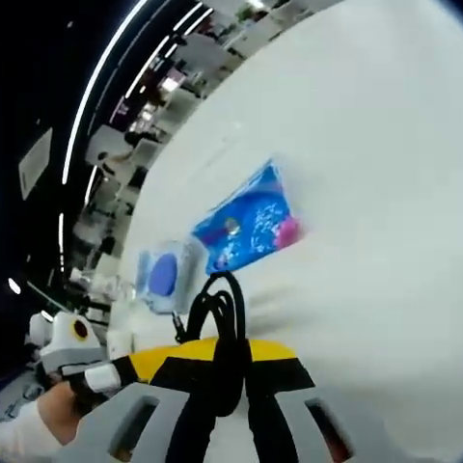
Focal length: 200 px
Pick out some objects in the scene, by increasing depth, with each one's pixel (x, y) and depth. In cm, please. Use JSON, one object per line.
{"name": "clear blue plastic package", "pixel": [256, 221], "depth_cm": 21.0}
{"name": "clear blue plastic package", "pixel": [164, 271], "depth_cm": 34.0}

